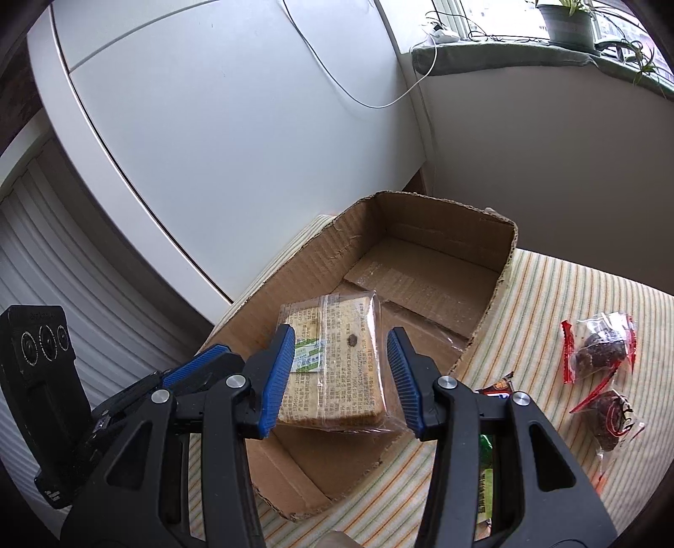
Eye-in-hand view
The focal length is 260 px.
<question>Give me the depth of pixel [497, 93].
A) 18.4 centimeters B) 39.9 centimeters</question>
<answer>B</answer>
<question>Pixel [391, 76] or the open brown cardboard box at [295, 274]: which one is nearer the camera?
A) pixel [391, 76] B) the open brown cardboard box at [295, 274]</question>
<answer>B</answer>
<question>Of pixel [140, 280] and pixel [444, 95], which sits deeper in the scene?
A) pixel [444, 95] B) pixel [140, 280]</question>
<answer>A</answer>
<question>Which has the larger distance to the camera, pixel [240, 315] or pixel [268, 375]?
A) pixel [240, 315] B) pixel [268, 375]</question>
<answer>A</answer>
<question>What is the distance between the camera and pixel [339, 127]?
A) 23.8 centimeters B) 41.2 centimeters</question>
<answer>B</answer>
